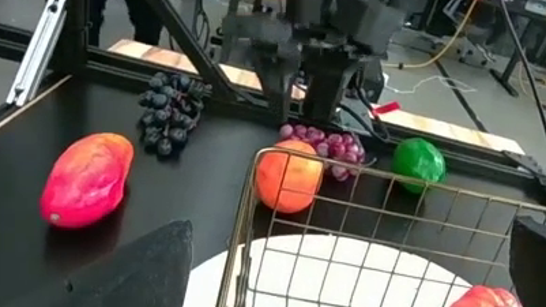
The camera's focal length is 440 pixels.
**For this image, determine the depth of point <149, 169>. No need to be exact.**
19 inches

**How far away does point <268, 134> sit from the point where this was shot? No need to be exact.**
24 inches

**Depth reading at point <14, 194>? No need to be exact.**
16 inches

